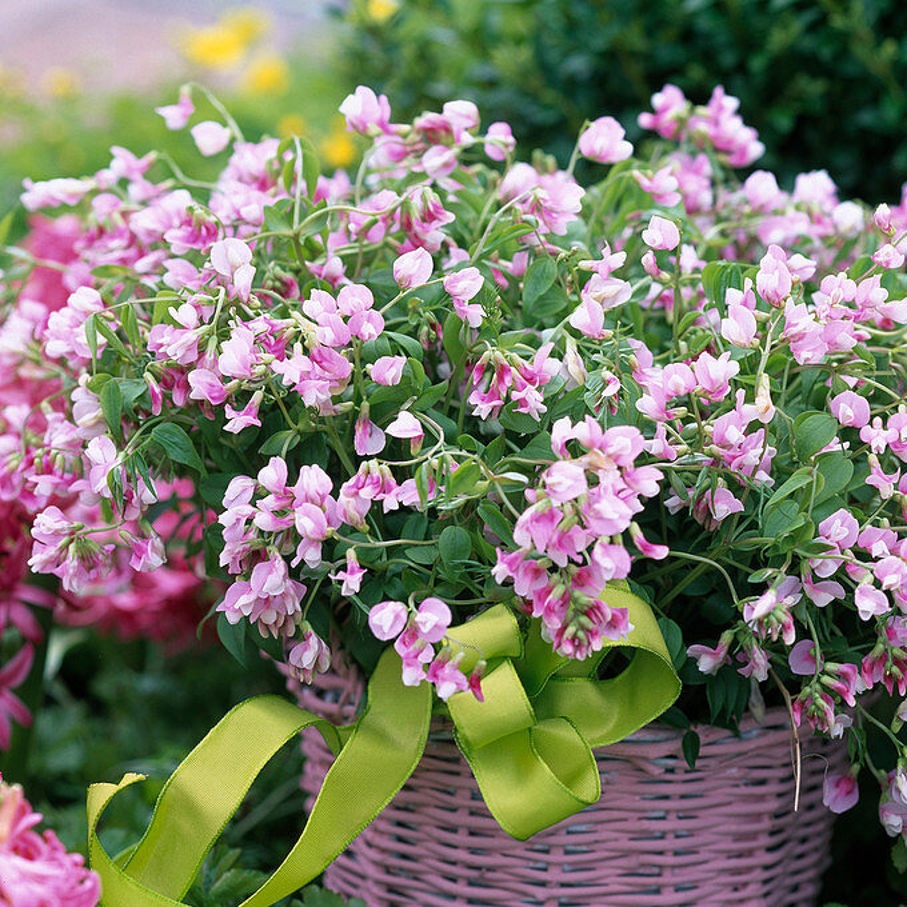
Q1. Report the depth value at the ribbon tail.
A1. roughly 726 millimetres

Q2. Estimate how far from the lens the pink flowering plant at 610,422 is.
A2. roughly 712 millimetres

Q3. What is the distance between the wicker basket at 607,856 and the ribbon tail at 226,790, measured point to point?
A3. roughly 150 millimetres

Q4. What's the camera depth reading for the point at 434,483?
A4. roughly 666 millimetres

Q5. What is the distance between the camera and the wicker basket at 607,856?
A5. roughly 770 millimetres

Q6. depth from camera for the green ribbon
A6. roughly 718 millimetres

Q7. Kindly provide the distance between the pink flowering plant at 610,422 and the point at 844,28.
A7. roughly 434 millimetres

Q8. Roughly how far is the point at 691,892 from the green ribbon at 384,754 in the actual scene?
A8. roughly 144 millimetres

